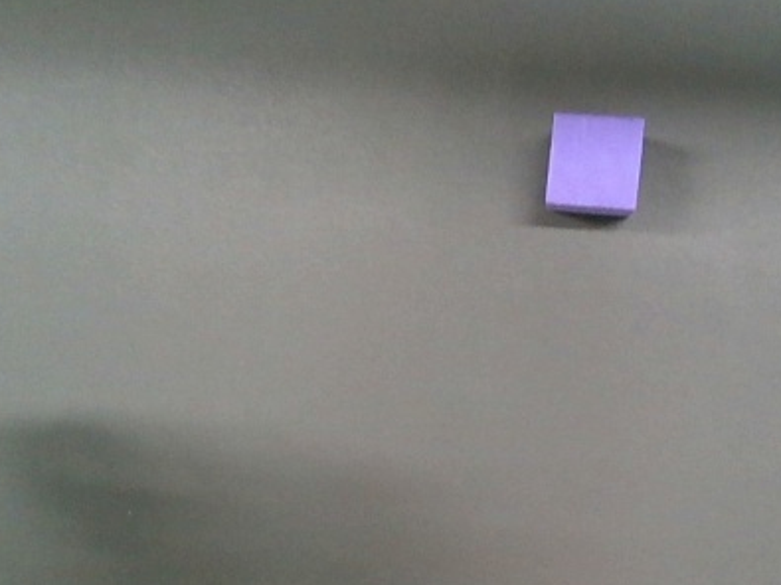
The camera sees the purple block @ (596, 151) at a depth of 20.2 inches.
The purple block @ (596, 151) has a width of 2.3 inches.
